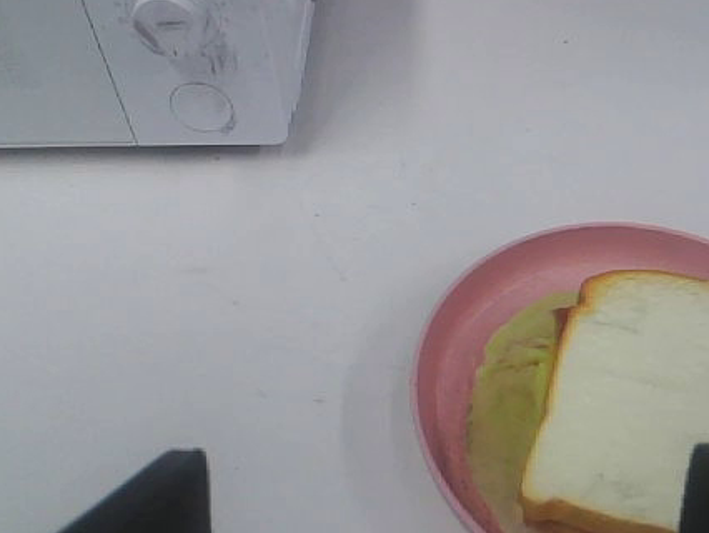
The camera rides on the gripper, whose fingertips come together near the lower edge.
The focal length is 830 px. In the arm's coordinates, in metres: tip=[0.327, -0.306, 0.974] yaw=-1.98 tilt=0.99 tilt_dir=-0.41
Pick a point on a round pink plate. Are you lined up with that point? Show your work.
Round pink plate: at (433, 375)
Going straight down, the gripper lands: below the picture
Gap right in the picture ≈ 0.001 m
Gap up in the picture ≈ 0.158 m
Picture right, in the arm's axes = (cos(yaw), sin(yaw)) = (cos(-1.98), sin(-1.98)) = (-0.398, -0.917)
Picture up, in the arm's axes = (-sin(yaw), cos(yaw)) = (0.917, -0.398)
Move = gap right · picture right + gap up · picture up = 0.001 · (-0.398, -0.917) + 0.158 · (0.917, -0.398) = (0.144, -0.064) m
Goal = tip + move = (0.327, -0.306) + (0.144, -0.064) = (0.471, -0.370) m
Length of the move = √(0.144² + (-0.064)²) = 0.158 m
Lined up (within 0.02 m)? 0.158 ≥ 0.02, so no
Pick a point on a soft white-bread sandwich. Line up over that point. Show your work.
Soft white-bread sandwich: at (663, 407)
Going straight down, the gripper lands: below the picture
Gap right in the picture ≈ 0.098 m
Gap up in the picture ≈ 0.121 m
Picture right, in the arm's axes = (cos(yaw), sin(yaw)) = (cos(-1.98), sin(-1.98)) = (-0.398, -0.917)
Picture up, in the arm's axes = (-sin(yaw), cos(yaw)) = (0.917, -0.398)
Move = gap right · picture right + gap up · picture up = 0.098 · (-0.398, -0.917) + 0.121 · (0.917, -0.398) = (0.072, -0.138) m
Goal = tip + move = (0.327, -0.306) + (0.072, -0.138) = (0.399, -0.444) m
Length of the move = √(0.072² + (-0.138)²) = 0.156 m
Lined up to begin with (within 0.02 m)? 0.156 ≥ 0.02, so no
